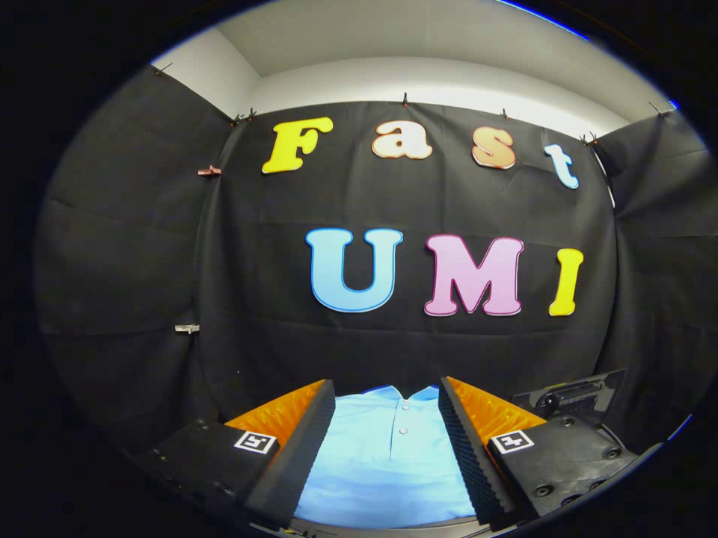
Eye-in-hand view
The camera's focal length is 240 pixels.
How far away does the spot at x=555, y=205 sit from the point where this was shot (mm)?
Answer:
768 millimeters
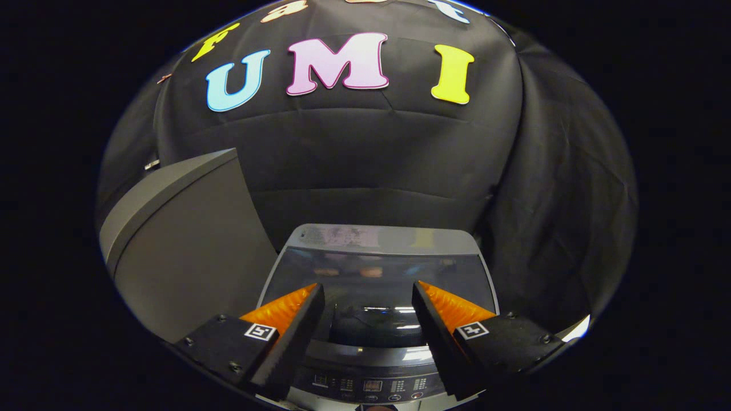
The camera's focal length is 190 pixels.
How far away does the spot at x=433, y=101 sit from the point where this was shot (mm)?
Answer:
494 millimeters
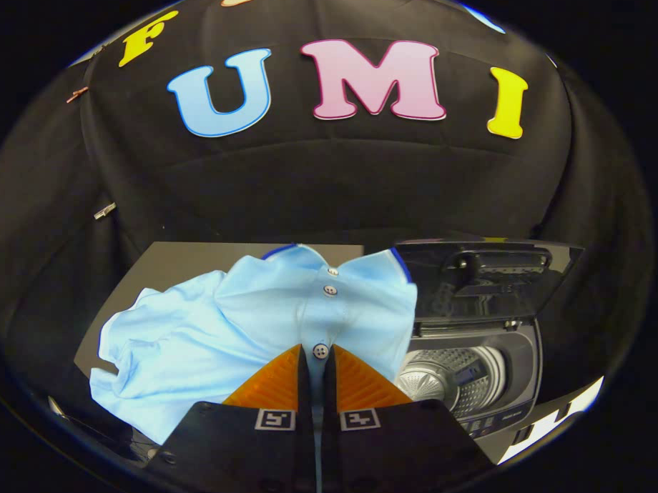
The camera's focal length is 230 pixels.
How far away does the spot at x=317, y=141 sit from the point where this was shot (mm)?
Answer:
630 millimeters
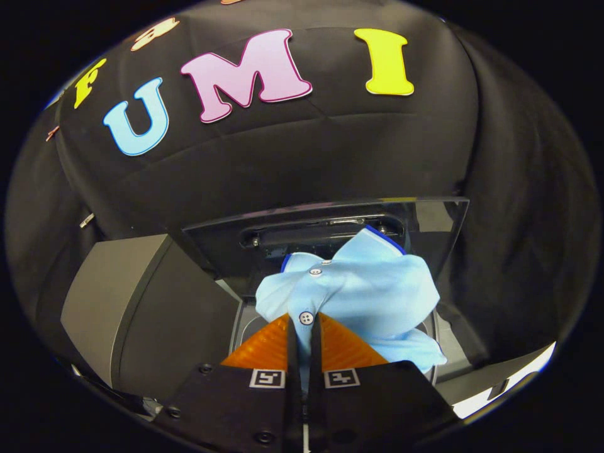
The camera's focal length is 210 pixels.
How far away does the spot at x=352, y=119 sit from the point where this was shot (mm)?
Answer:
559 millimeters
